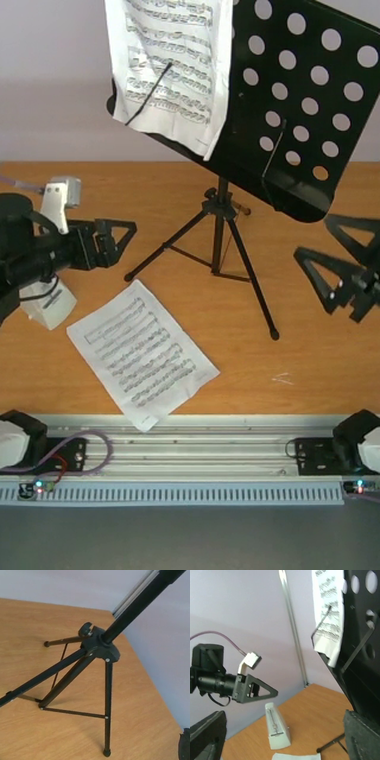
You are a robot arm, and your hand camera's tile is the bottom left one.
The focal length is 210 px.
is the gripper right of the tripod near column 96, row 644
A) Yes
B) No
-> B) No
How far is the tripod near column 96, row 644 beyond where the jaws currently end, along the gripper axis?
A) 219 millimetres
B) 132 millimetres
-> A) 219 millimetres
